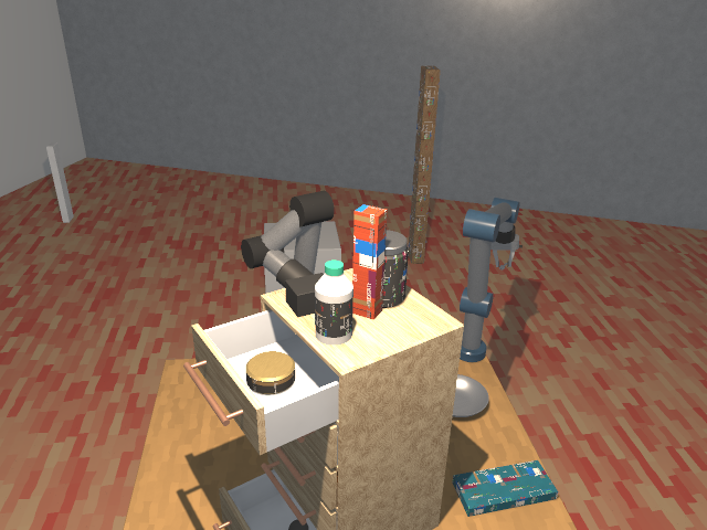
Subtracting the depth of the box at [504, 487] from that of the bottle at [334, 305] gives -39.9 centimeters.
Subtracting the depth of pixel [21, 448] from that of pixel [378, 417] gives -132.1 centimeters.
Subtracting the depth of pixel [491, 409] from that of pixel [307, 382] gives -56.5 centimeters.
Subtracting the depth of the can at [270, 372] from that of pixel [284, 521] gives 26.0 centimeters.
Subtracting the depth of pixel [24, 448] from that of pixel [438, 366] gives -128.4 centimeters.
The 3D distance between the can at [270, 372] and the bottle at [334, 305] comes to 17.9 centimeters.
